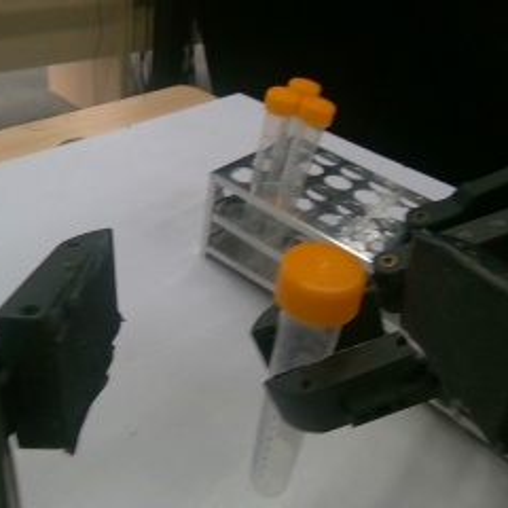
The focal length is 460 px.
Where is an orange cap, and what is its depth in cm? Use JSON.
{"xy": [320, 280], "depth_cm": 11.7}
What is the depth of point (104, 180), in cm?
42.0
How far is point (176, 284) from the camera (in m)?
0.327
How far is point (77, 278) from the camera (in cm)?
8.4
